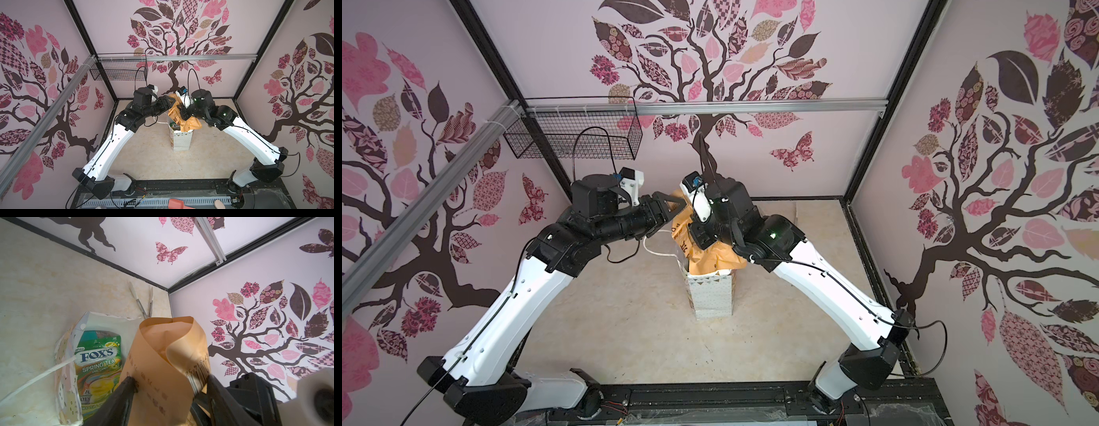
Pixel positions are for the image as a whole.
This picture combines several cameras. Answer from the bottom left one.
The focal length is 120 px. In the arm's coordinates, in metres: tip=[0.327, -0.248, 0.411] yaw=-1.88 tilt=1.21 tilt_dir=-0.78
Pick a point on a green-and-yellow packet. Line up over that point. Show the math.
Green-and-yellow packet: at (97, 361)
Where the gripper would land: (167, 383)
Offset right in the picture: about 0.045 m (measured parallel to the ground, though from here the point appears left of the landing spot)
Offset up in the picture: about 0.054 m
Picture right, in the arm's axes = (cos(yaw), sin(yaw)) = (cos(-1.88), sin(-1.88)) = (-0.304, -0.953)
Picture up, in the arm's axes = (-sin(yaw), cos(yaw)) = (0.953, -0.304)
Move = offset right * picture right + offset up * picture up = 0.045 * (-0.304, -0.953) + 0.054 * (0.953, -0.304) = (0.038, -0.059) m
Goal = tip + move = (0.327, -0.248) + (0.038, -0.059) = (0.365, -0.307) m
Distance to move = sqrt(0.038^2 + (-0.059)^2) = 0.070 m
Lined up to begin with (within 0.02 m)? 0.070 >= 0.02, so no
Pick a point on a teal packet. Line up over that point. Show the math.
Teal packet: at (90, 335)
Where the gripper would land: (167, 383)
Offset right in the picture: about 0.018 m (measured parallel to the ground, though from here the point appears left of the landing spot)
Offset up in the picture: about 0.120 m
Picture right, in the arm's axes = (cos(yaw), sin(yaw)) = (cos(-1.88), sin(-1.88)) = (-0.304, -0.953)
Picture up, in the arm's axes = (-sin(yaw), cos(yaw)) = (0.953, -0.304)
Move = offset right * picture right + offset up * picture up = 0.018 * (-0.304, -0.953) + 0.120 * (0.953, -0.304) = (0.109, -0.054) m
Goal = tip + move = (0.327, -0.248) + (0.109, -0.054) = (0.436, -0.302) m
Distance to move = sqrt(0.109^2 + (-0.054)^2) = 0.122 m
Lined up to begin with (within 0.02 m)? 0.122 >= 0.02, so no
